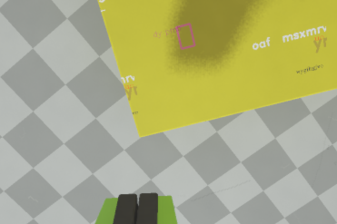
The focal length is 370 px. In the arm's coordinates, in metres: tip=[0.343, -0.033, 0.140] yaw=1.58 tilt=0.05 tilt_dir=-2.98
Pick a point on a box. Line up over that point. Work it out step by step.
Box: pixel (272, 7)
Where the gripper would land: (150, 133)
Error right in the picture ≈ 0.052 m
Error up in the picture ≈ 0.064 m
Picture right, in the arm's axes = (cos(yaw), sin(yaw)) = (cos(1.58), sin(1.58)) = (-0.009, 1.000)
Picture up, in the arm's axes = (-sin(yaw), cos(yaw)) = (-1.000, -0.009)
Move = error right × picture right + error up × picture up = 0.052 × (-0.009, 1.000) + 0.064 × (-1.000, -0.009) = (-0.064, 0.051) m
Target = tip + move = (0.343, -0.033) + (-0.064, 0.051) = (0.279, 0.018) m
Distance to move = √((-0.064)² + 0.051²) = 0.082 m
Lined up already (within 0.02 m)? 0.082 ≥ 0.02, so no
